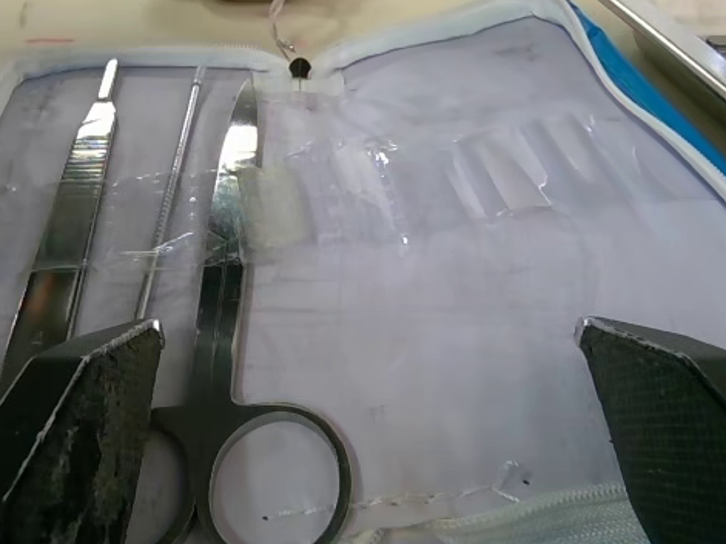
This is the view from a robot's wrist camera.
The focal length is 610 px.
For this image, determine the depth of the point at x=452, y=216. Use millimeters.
Estimated at 123 millimeters.
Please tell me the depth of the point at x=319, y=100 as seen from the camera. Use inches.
Approximately 6.0 inches.
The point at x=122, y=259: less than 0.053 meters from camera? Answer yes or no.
no
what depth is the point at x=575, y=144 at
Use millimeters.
The depth is 138 millimeters.
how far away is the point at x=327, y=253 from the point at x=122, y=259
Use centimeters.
Somewhere around 3.9 centimeters.
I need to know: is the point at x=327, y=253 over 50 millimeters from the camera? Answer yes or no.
yes
